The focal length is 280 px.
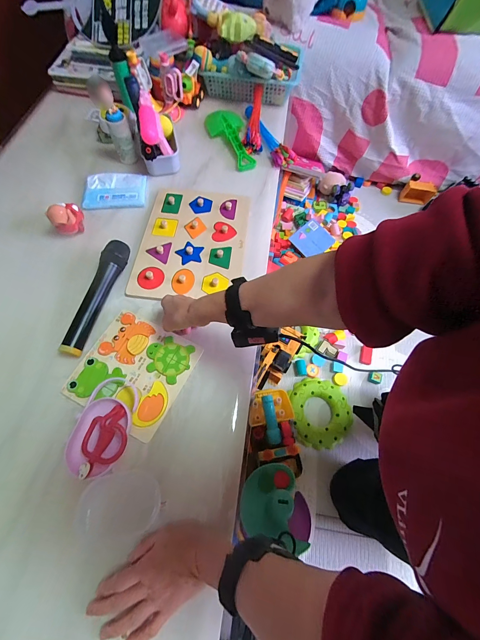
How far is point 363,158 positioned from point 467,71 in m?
0.341

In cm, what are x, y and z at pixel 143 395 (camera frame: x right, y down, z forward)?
(-15.8, 12.4, 45.5)

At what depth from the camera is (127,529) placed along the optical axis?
0.372 meters

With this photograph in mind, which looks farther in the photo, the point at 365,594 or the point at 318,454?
the point at 318,454

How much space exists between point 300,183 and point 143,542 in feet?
3.790

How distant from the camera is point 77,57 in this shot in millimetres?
781

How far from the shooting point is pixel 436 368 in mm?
207

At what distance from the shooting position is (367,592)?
19.1 centimetres

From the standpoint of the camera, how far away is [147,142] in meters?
0.584

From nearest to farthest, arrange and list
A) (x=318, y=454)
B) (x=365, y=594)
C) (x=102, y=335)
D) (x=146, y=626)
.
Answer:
(x=365, y=594), (x=146, y=626), (x=102, y=335), (x=318, y=454)

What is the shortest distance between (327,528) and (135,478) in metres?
0.540

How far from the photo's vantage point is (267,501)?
545 mm

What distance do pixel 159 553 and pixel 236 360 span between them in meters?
0.288

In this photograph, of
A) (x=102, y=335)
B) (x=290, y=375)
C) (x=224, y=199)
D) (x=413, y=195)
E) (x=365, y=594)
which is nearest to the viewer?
(x=365, y=594)

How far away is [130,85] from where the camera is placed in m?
0.635

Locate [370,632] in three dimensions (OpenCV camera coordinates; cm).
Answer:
(7.8, 18.6, 16.5)

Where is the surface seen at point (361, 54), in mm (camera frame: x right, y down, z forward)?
(367, -799, 832)

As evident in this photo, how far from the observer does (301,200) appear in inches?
42.75

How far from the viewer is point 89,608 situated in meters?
0.345

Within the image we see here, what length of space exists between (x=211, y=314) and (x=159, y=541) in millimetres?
305

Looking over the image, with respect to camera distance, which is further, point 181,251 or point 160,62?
point 160,62

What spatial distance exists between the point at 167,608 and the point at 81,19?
1.303 metres

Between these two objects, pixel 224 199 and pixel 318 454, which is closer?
pixel 224 199
